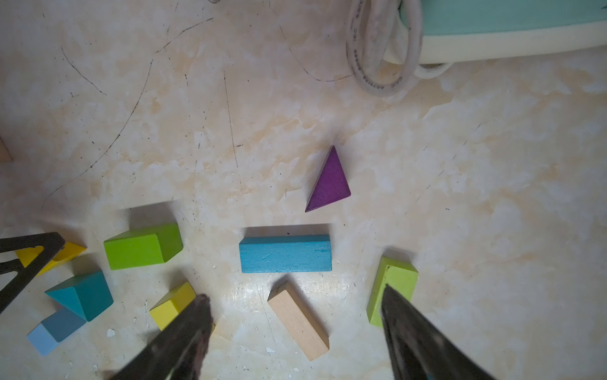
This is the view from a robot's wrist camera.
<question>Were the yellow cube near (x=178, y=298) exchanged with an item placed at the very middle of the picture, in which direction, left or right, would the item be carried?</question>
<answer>Left</answer>
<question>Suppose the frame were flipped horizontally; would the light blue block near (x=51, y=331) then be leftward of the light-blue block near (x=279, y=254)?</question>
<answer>No</answer>
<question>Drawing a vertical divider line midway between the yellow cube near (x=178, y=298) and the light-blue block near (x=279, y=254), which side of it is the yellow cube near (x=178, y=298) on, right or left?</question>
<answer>Left</answer>
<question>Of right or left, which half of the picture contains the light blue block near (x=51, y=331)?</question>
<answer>Left</answer>
